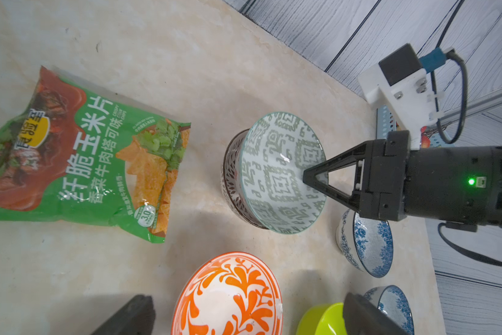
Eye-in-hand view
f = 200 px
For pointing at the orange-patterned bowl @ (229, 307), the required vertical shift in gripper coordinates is down.
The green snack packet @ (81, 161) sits 6.3 in from the gripper's fingertips.
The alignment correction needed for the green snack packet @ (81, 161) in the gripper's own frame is 5.0 in left and 1.1 in up.
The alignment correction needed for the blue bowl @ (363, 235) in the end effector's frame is 8.9 in right and 6.5 in down.
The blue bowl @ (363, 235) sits 14.4 in from the gripper's fingertips.
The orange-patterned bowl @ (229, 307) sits 6.1 in from the gripper's fingertips.
